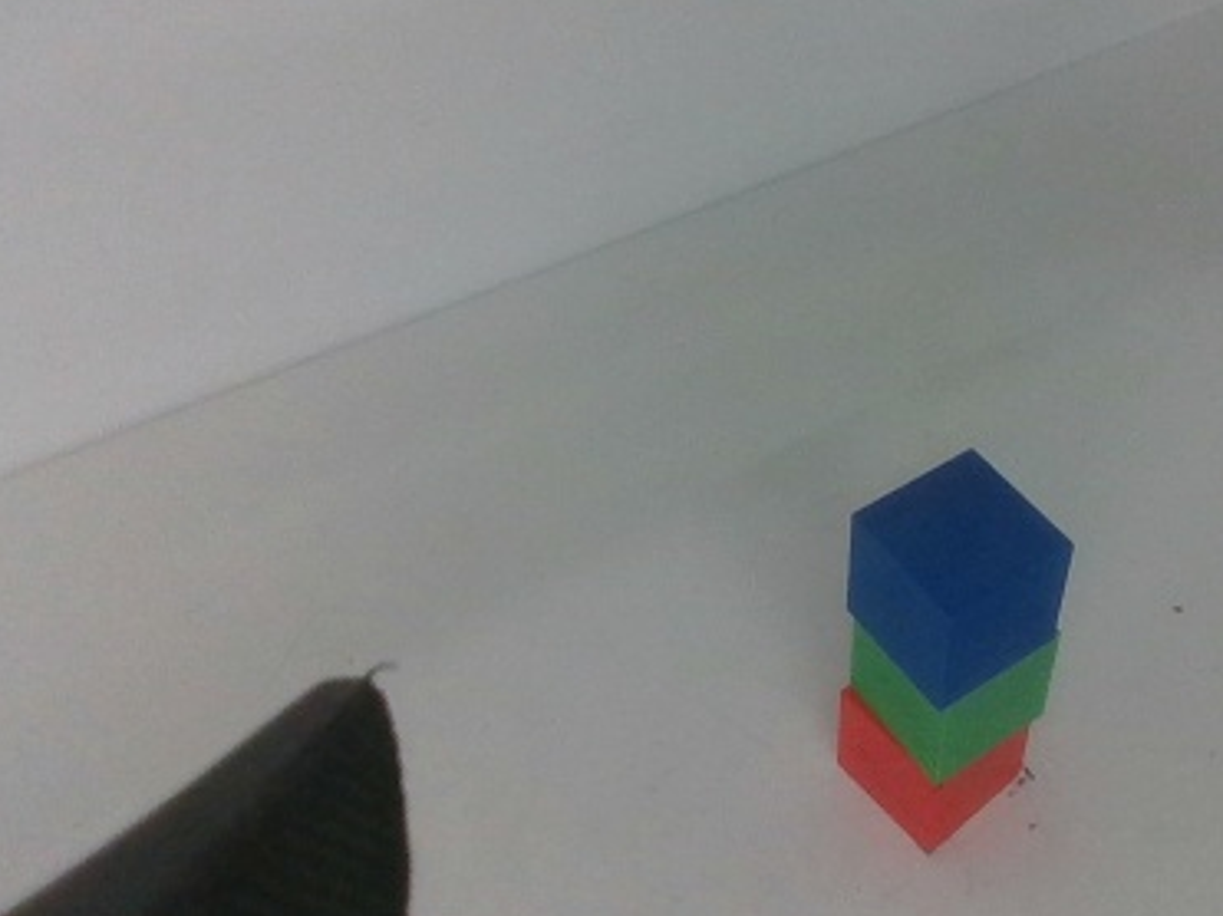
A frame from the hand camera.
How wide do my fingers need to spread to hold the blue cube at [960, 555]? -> 66 millimeters
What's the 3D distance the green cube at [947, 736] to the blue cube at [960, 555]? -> 73 millimeters
